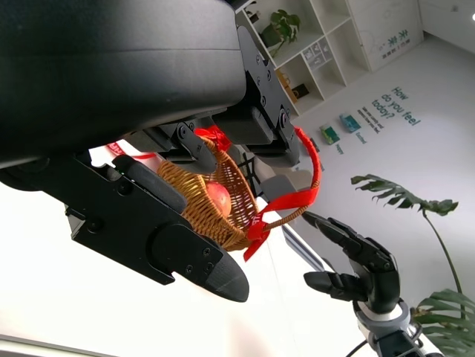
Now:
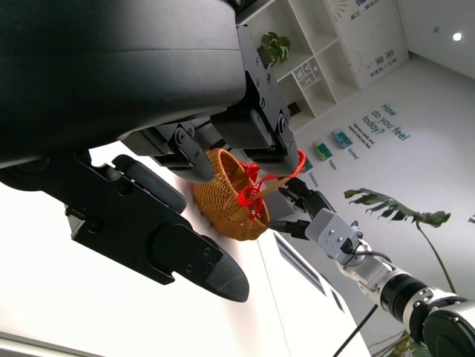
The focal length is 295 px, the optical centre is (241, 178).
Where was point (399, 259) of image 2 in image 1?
[400, 245]
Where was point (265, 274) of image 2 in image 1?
[270, 263]
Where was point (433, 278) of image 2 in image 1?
[436, 265]
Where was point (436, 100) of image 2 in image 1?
[449, 83]
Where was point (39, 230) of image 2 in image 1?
[42, 229]
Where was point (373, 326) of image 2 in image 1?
hidden
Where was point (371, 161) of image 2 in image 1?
[379, 146]
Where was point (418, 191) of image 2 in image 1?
[426, 178]
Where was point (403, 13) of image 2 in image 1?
out of view
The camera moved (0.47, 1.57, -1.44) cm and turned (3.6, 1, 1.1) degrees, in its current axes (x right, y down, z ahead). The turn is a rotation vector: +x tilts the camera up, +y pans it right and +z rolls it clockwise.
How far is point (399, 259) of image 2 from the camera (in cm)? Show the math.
Match in image 1: (400, 245)
Lens distortion: small
With the camera's turn undone = (400, 245) rotated by (-3.6, -1, -1.1) degrees = (397, 261)
Shift in x = 397 - 399 = -2 px, too small to triangulate
Depth ≈ 250.7 cm
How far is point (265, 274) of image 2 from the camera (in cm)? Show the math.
Match in image 1: (270, 263)
Lens distortion: small
With the camera's turn undone = (270, 263) rotated by (-3.6, -1, -1.1) degrees = (267, 283)
Shift in y = 283 - 274 = 9 px, too small to triangulate
Depth ≈ 64.6 cm
